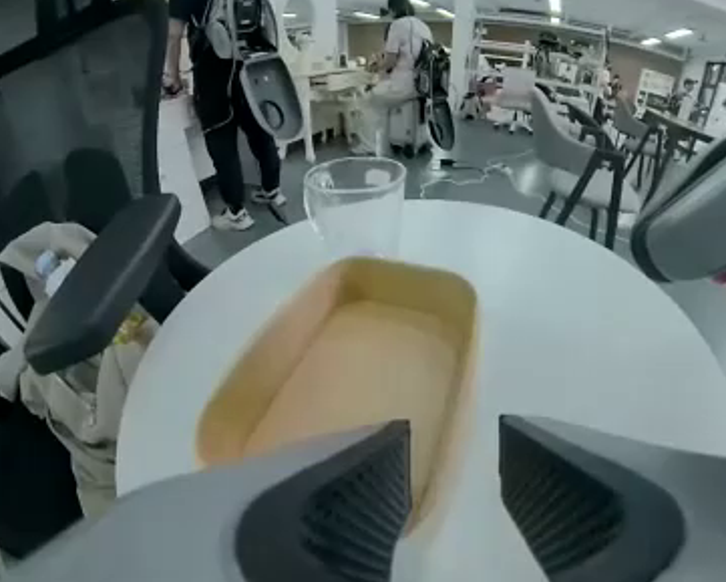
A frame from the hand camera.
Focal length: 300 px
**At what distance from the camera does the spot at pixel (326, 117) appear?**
Approximately 2952 millimeters

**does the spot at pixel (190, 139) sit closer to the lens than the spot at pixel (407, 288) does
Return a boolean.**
False

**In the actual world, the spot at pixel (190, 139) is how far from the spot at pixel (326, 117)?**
Approximately 1655 millimeters

